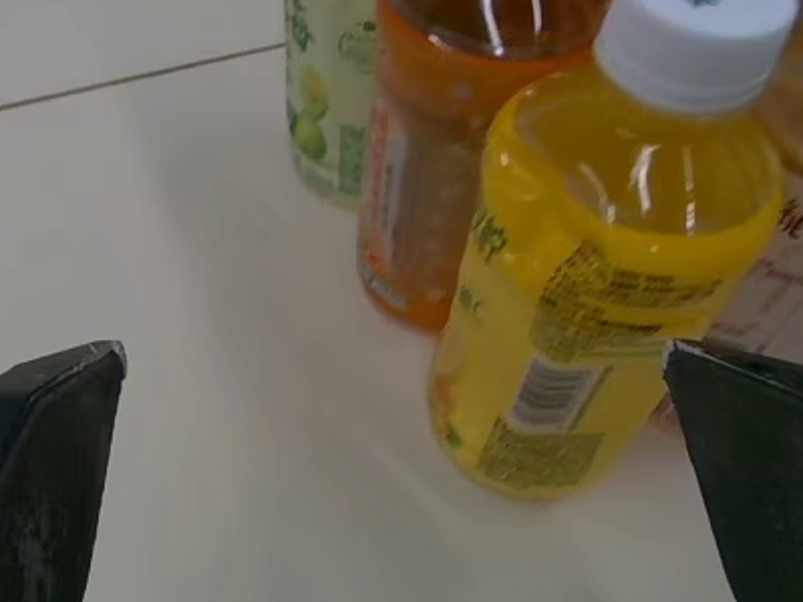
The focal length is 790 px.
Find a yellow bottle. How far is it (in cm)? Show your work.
Pixel: (630, 168)
Endpoints: (491, 130), (730, 294)
Size in the image = sqrt((730 - 491)^2 + (294 - 130)^2) = 290 px
Actual size: about 5.8 cm
Depth = focal length * actual size / size in the image = 790 * 5.8 / 290 = 15.8 cm
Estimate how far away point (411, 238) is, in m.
0.241
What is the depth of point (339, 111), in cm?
27.6
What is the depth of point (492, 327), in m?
0.185
